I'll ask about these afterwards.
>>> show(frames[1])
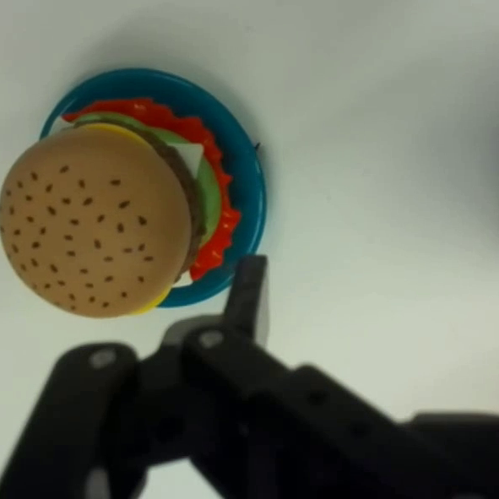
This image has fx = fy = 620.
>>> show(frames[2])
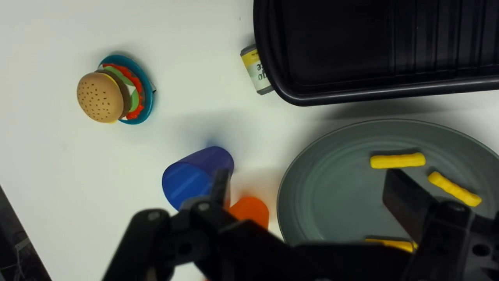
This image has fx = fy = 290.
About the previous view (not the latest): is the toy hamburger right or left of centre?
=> left
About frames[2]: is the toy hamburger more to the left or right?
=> left
